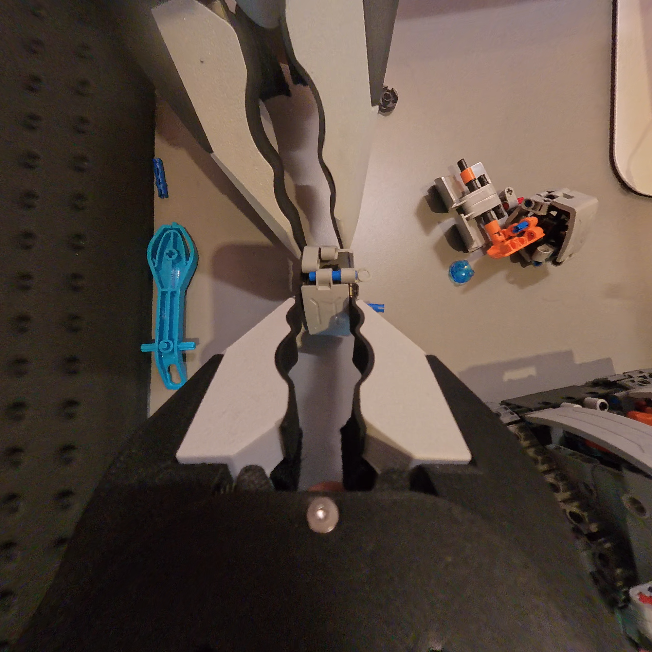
> i need the depth for pixel (107, 407)
I need it in mm. Format: JSON
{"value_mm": 142}
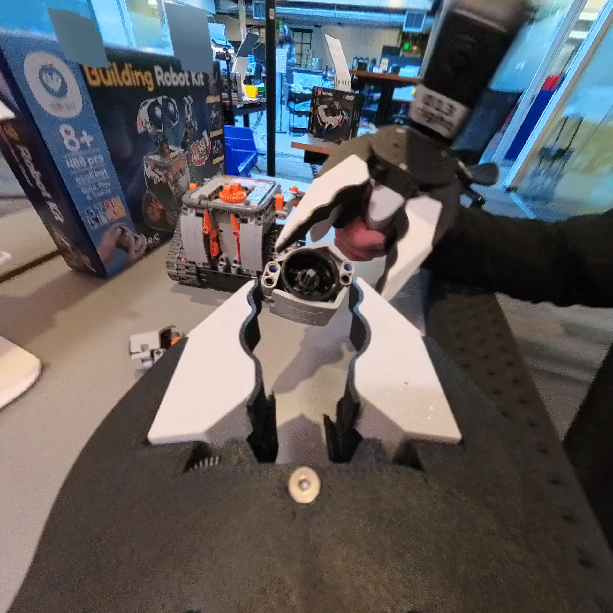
> i need the depth for pixel (319, 212)
I need it in mm. Format: JSON
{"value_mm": 187}
